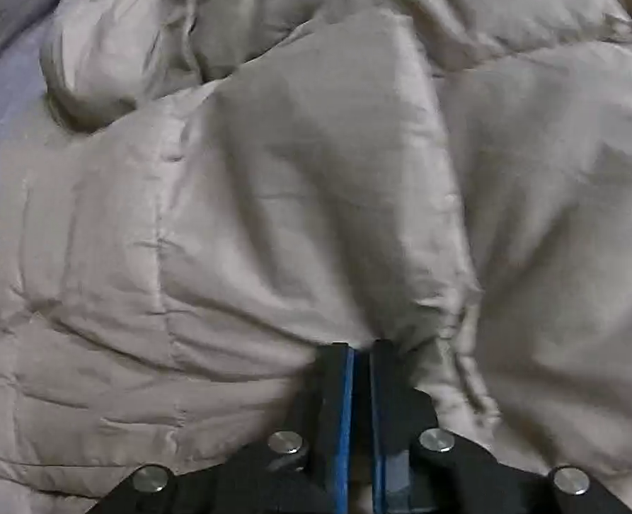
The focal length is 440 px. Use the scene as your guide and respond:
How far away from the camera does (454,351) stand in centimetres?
9.7

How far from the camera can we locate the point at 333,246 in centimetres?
11.3

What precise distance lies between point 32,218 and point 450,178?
17.5 cm

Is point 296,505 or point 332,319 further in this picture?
point 332,319

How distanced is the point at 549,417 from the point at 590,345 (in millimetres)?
18

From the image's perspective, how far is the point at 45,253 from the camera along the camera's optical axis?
154 mm

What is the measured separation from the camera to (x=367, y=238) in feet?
0.349

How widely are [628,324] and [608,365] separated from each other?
1.0 centimetres

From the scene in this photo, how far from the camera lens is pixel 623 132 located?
3.52 inches

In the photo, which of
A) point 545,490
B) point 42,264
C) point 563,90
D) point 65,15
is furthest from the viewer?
point 65,15

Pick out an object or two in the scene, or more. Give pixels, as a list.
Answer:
- coat (372, 161)

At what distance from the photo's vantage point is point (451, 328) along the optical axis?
98 millimetres

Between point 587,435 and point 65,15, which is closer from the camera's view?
point 587,435

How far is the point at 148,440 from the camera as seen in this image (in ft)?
0.403

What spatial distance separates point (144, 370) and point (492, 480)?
0.361 feet

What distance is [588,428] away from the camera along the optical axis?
0.075 m

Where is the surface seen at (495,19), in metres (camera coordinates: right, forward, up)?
(0.054, 0.113, 0.075)

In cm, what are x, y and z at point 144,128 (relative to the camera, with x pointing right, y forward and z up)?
(-6.7, 15.5, 4.9)
